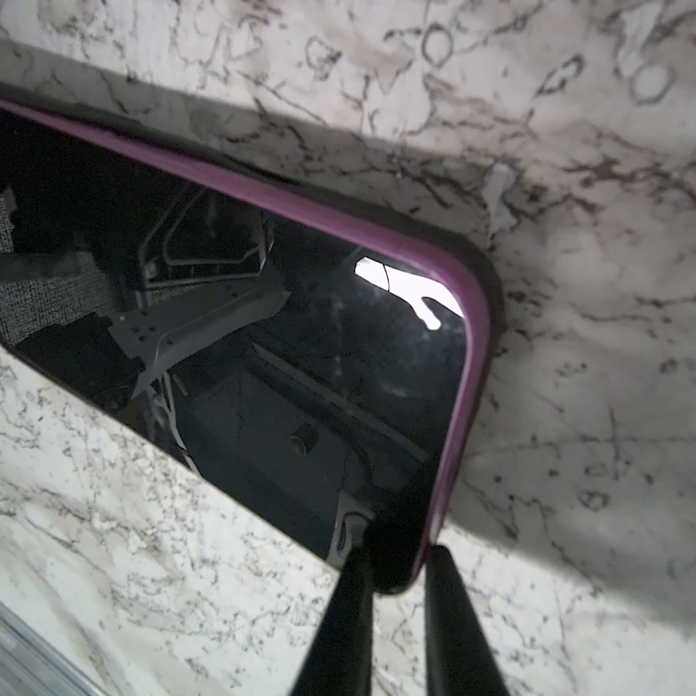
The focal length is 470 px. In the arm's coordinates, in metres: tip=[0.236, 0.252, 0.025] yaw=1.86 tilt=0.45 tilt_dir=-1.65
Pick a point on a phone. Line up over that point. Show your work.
Phone: at (273, 322)
Where the gripper would land: (396, 573)
Error right in the picture ≈ -0.026 m
Error up in the picture ≈ 0.046 m
Picture right, in the arm's axes = (cos(yaw), sin(yaw)) = (cos(1.86), sin(1.86)) = (-0.285, 0.958)
Picture up, in the arm's axes = (-sin(yaw), cos(yaw)) = (-0.958, -0.285)
Move = error right · picture right + error up · picture up = -0.026 · (-0.285, 0.958) + 0.046 · (-0.958, -0.285) = (-0.037, -0.038) m
Goal = tip + move = (0.236, 0.252) + (-0.037, -0.038) = (0.199, 0.214) m
Length of the move = √((-0.037)² + (-0.038)²) = 0.053 m
Already lined up (within 0.02 m)? 0.053 ≥ 0.02, so no
